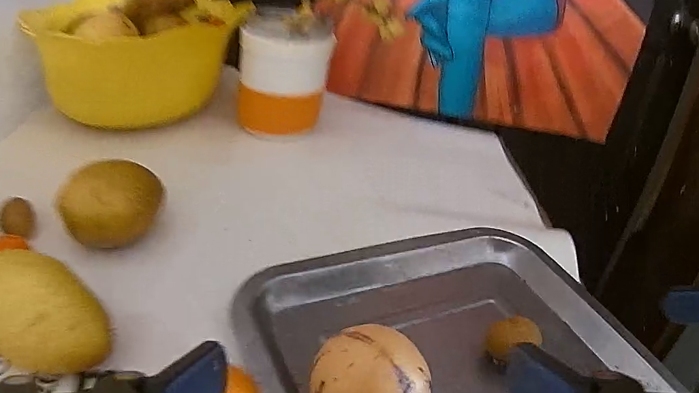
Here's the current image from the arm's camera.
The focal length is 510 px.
In the picture, would the green-brown fruit at column 110, row 203 be moved right or left to get to the pale striped melon? -> Right
The green-brown fruit at column 110, row 203 is fixed in place; which horizontal direction should the metal tray at column 255, row 300 be shifted to reach it? -> Left
To bring the green-brown fruit at column 110, row 203 to the white-and-orange cup, is the motion to the right or to the left in the image? -> Right
Answer farther or closer: relative to the camera, which way must the white-and-orange cup move to reach the pale striped melon? -> Closer
if the fingers only open to 40 mm, is the white-and-orange cup too wide for them? Write 1 for yes and 0 for no. -> 1
